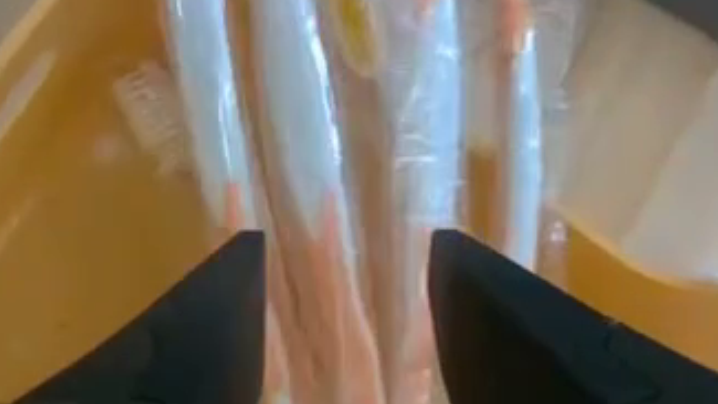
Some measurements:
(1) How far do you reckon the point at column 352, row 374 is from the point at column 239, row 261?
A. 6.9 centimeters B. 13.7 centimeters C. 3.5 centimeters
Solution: A
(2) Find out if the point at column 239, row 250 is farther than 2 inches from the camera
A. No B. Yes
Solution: B
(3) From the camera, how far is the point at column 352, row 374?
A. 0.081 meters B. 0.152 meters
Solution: B
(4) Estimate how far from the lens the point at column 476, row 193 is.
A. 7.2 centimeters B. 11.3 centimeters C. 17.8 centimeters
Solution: C
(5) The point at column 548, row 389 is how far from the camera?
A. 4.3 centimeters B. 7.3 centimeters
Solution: B
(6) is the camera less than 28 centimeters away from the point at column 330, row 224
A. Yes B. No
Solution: A
